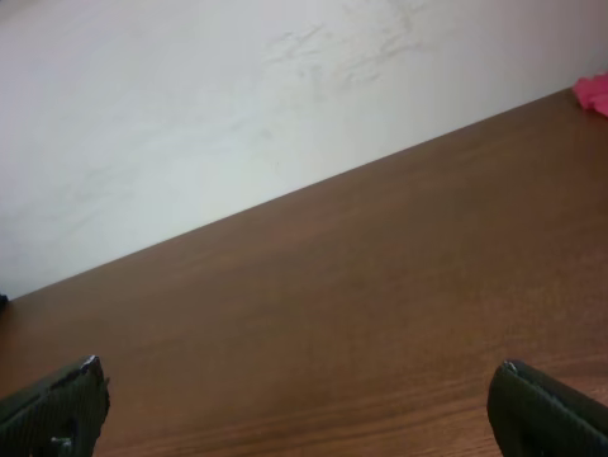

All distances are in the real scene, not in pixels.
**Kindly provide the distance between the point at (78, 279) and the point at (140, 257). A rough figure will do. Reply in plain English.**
The distance of the point at (78, 279) from the point at (140, 257) is about 132 mm.

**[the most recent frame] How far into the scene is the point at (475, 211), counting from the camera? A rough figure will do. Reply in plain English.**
Along the camera's viewing axis, the point at (475, 211) is 411 mm out.

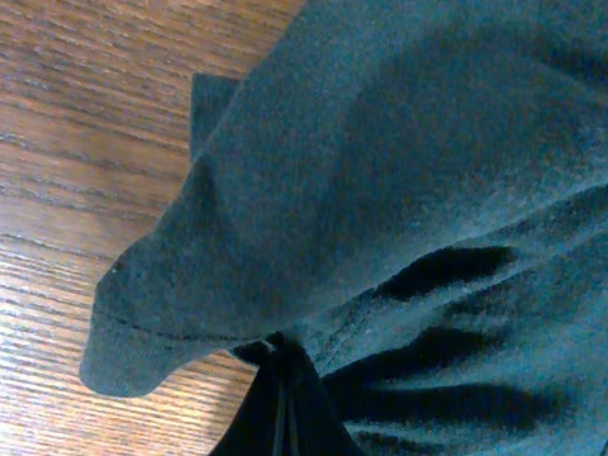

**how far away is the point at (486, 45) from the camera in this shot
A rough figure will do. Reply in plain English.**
The distance from the camera to the point at (486, 45) is 97 mm.

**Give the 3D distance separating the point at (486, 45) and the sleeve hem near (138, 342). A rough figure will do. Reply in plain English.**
In the real scene, the point at (486, 45) and the sleeve hem near (138, 342) are separated by 101 mm, point to point.

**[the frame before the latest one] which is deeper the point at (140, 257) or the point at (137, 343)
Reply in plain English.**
Between the point at (140, 257) and the point at (137, 343), the object deeper in the scene is the point at (140, 257).

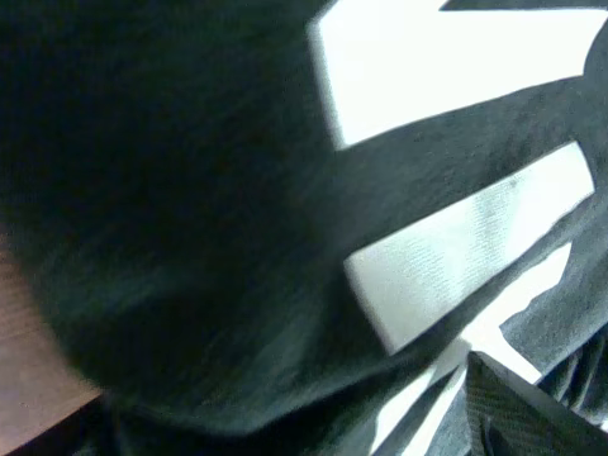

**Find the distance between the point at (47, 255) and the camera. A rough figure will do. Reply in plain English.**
The distance between the lens and the point at (47, 255) is 73 mm.

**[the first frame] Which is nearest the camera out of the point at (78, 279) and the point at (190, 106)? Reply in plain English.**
Looking at the point at (78, 279) and the point at (190, 106), the camera sits closer to the point at (190, 106).

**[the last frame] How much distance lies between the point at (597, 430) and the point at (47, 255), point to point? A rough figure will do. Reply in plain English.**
In the real scene, the point at (597, 430) and the point at (47, 255) are separated by 92 mm, point to point.

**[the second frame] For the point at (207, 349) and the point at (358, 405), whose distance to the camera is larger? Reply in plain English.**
Between the point at (207, 349) and the point at (358, 405), the greater distance from the camera belongs to the point at (358, 405).

